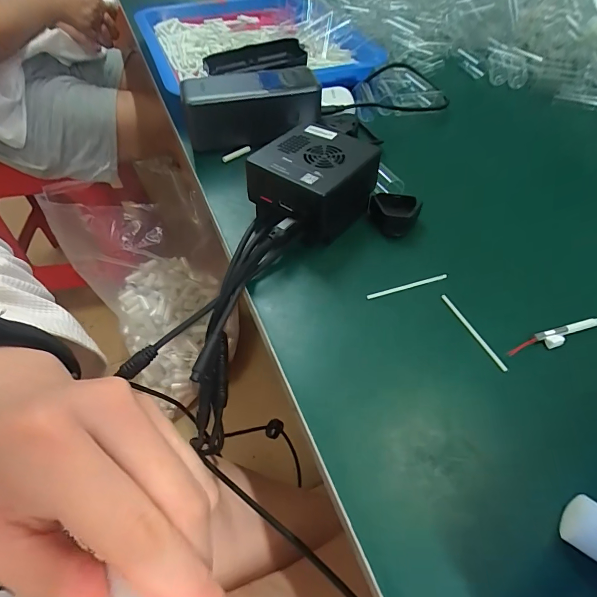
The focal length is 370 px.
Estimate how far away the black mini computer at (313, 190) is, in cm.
29.1
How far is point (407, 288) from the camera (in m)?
0.254
